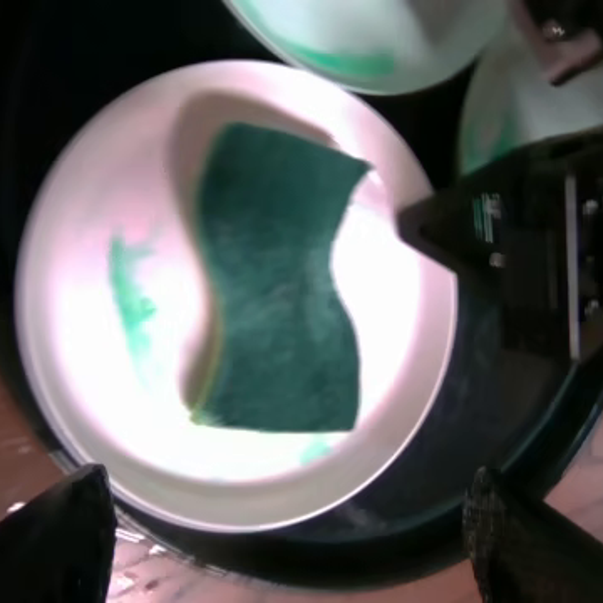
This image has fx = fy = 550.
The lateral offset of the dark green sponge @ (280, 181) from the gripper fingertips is 3 mm to the left.
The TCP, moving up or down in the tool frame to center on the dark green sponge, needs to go 23 mm up.
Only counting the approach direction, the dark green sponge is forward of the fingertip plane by 132 mm.
